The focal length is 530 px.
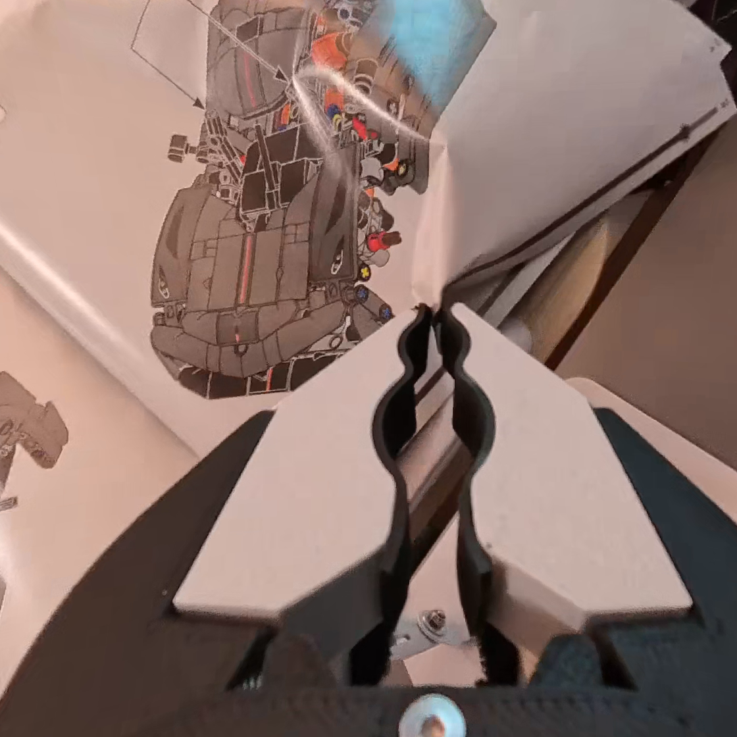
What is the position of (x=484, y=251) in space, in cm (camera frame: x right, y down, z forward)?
(3.2, -3.2, 13.7)

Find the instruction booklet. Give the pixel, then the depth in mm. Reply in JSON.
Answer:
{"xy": [91, 154], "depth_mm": 184}

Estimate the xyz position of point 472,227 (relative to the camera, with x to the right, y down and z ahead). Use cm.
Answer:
(2.9, -3.8, 13.7)

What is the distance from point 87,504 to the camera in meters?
0.18

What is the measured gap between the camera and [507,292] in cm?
14.7

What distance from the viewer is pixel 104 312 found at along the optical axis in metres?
0.18

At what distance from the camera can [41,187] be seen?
18.9cm

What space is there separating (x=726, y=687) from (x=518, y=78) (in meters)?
0.15

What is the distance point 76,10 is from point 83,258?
8.3cm

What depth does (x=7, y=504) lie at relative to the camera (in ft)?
0.59

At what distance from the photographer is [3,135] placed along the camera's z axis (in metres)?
0.20

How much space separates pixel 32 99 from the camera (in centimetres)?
19.2

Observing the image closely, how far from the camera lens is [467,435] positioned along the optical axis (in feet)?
0.34
